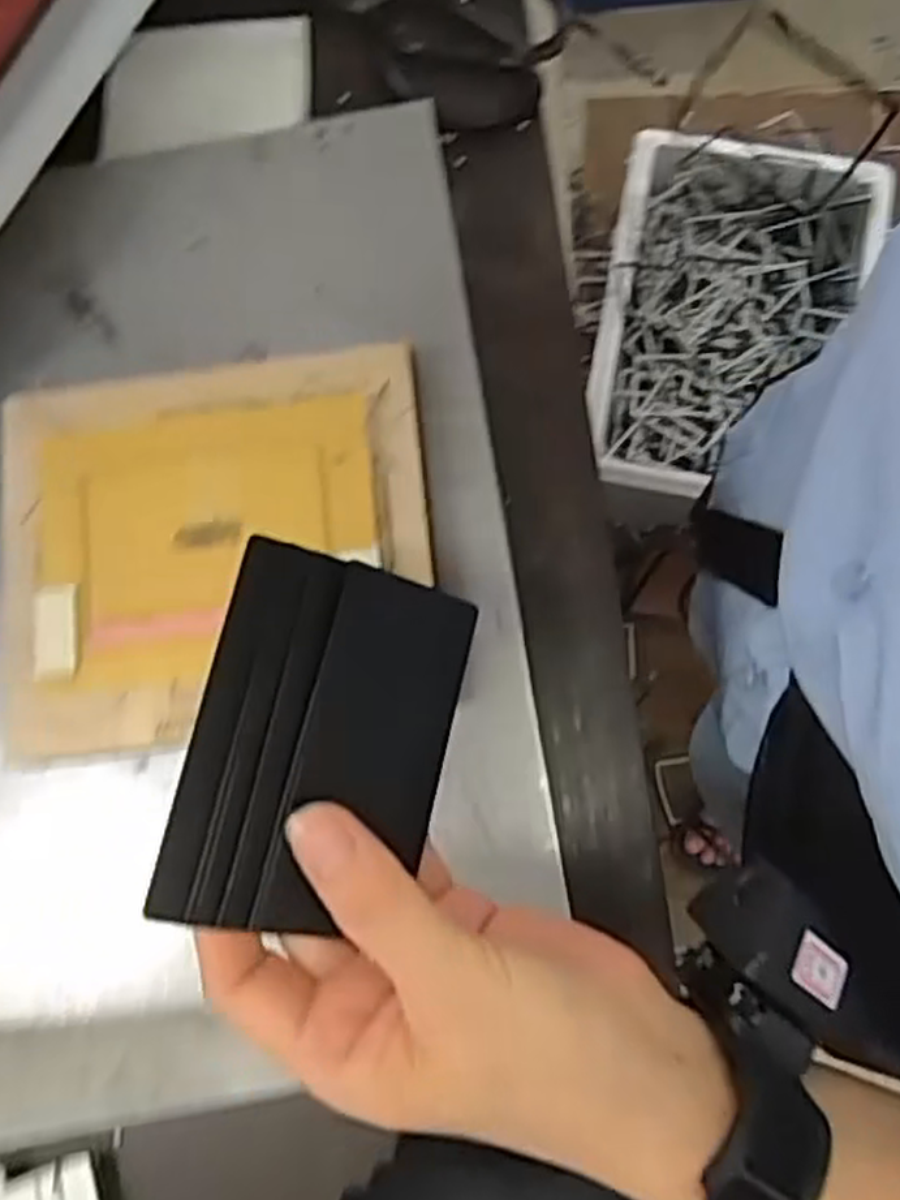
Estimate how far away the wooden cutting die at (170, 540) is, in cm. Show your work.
Edge pixels: (1, 559), (434, 559)
Real size ≈ 18.4 cm
Apparent size = 434 - 1 = 433 px
Focal length ≈ 950 px
Depth = focal length * real size / apparent size = 950 * 18.4 / 433 = 40.4 cm
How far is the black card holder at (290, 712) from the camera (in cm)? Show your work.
Edge pixels: (371, 565), (269, 934)
Real size ≈ 10.8 cm
Apparent size = sqrt((371 - 269)^2 + (934 - 565)^2) = 383 px
Depth = focal length * real size / apparent size = 950 * 10.8 / 383 = 26.8 cm
